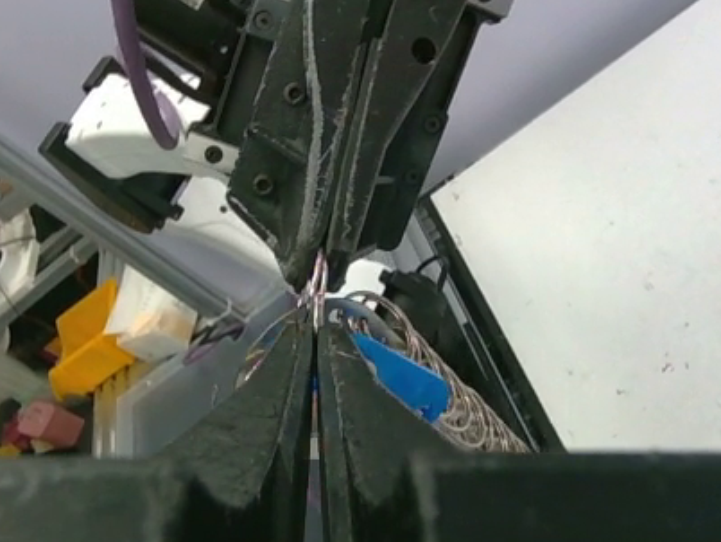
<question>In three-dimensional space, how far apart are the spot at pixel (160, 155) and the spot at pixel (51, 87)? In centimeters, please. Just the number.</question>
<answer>33</answer>
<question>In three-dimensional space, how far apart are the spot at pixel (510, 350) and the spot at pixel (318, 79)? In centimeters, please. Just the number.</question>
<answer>56</answer>
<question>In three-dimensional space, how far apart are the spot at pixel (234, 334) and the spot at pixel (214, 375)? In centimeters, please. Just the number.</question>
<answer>6</answer>
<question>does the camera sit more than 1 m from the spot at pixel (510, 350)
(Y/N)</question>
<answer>N</answer>
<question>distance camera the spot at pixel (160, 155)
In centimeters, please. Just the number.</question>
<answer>47</answer>
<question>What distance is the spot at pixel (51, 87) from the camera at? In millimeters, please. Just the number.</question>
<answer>719</answer>
